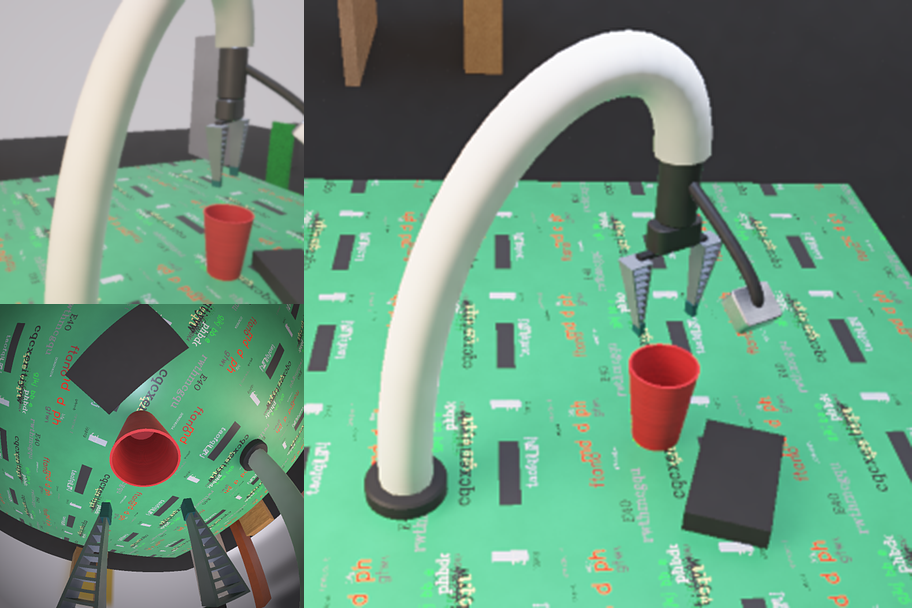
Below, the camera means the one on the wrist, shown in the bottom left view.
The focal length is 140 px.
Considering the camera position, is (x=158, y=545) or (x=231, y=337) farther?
(x=158, y=545)

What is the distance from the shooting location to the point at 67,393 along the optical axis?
19.7 cm

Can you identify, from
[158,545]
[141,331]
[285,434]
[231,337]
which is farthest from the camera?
[158,545]

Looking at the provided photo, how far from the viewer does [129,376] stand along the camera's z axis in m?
0.18

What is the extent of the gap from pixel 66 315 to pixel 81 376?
12.5 cm

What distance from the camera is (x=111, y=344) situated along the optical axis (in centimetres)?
14.6

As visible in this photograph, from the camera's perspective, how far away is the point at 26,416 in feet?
0.66

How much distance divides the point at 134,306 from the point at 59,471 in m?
0.36

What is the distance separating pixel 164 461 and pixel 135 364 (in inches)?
5.54

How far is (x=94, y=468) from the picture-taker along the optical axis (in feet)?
0.96

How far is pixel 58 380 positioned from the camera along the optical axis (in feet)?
0.59

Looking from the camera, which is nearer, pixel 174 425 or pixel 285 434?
pixel 174 425

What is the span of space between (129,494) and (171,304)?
40.8cm

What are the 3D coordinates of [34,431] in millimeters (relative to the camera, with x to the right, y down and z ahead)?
(-239, -51, 223)

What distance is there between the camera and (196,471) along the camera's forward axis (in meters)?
0.33

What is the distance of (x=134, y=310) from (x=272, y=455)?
48.8 centimetres

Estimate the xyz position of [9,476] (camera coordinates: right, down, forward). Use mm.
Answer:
(-431, 64, 277)

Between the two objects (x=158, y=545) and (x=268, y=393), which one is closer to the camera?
(x=268, y=393)

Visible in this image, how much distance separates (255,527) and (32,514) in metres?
1.71

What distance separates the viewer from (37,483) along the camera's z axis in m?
0.30

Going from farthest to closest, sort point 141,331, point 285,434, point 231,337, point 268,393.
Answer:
point 285,434, point 268,393, point 231,337, point 141,331

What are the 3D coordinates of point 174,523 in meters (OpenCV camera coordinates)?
(0.082, 0.239, 0.466)

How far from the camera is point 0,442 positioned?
216 millimetres
